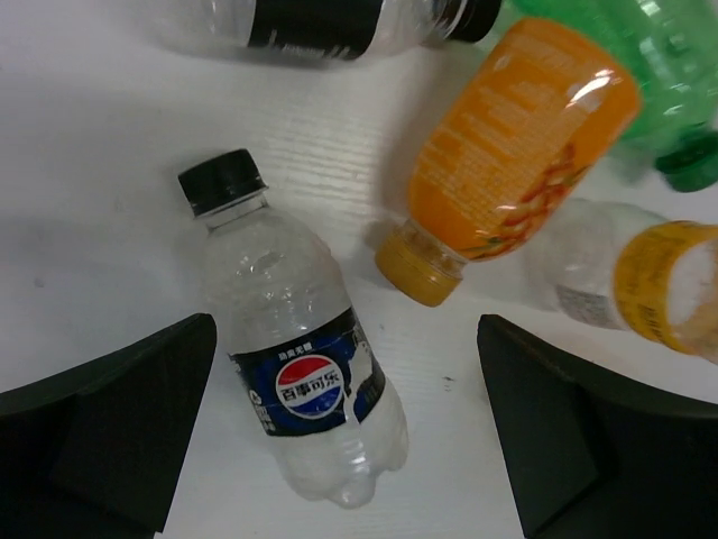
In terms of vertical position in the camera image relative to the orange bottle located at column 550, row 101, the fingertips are further down.
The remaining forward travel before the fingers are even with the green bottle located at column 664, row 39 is 11.1 centimetres.
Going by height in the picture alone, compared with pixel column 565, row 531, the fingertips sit higher.
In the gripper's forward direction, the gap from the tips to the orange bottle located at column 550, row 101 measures 6.3 centimetres.
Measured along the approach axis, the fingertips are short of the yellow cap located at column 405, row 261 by 4.2 centimetres.
